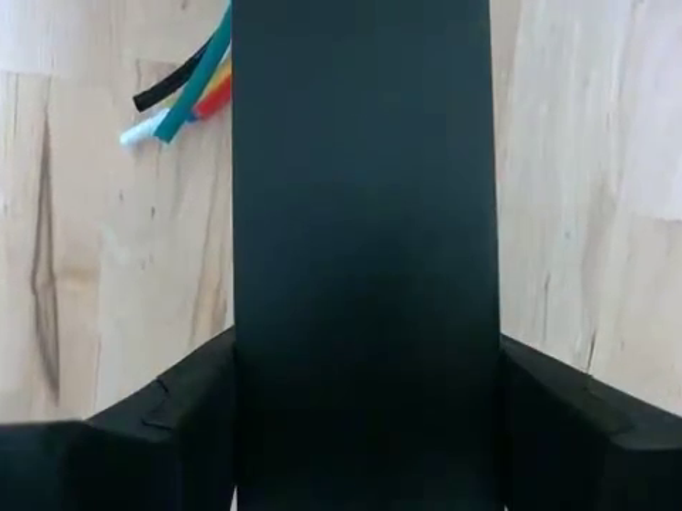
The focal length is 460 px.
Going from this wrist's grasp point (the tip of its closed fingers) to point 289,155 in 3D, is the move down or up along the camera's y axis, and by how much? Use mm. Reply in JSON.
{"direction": "up", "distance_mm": 37}

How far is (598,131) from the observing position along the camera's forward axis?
16.8 centimetres

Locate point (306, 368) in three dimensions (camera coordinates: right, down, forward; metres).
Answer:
(-0.006, 0.020, 0.080)

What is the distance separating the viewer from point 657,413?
67 mm

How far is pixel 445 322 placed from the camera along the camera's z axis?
0.082m

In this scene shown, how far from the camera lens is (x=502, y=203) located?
167 millimetres

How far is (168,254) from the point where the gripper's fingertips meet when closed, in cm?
8.4

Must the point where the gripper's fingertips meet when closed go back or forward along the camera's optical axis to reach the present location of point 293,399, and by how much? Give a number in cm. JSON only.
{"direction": "back", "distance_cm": 3.0}

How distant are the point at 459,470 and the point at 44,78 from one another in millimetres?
174

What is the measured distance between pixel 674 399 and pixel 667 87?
113 millimetres

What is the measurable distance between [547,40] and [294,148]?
128 mm

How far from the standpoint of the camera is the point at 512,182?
0.547ft

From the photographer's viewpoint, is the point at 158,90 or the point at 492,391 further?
the point at 158,90

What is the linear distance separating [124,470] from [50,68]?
0.160 metres

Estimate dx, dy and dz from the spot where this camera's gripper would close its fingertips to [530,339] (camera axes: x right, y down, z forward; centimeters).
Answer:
(6.5, 1.1, 6.1)

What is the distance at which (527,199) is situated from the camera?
0.550 ft

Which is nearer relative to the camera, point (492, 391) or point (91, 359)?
point (492, 391)

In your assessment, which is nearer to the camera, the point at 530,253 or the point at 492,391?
the point at 492,391

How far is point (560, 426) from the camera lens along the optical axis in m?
0.070

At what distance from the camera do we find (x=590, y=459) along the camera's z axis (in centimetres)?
6.4

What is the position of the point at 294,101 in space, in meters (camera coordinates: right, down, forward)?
(-0.008, -0.028, 0.083)

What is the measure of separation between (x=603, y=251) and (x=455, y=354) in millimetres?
118

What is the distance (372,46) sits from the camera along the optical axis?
83 millimetres

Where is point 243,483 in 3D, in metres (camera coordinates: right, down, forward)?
(-0.017, 0.040, 0.079)

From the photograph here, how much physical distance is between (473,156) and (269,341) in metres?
0.049
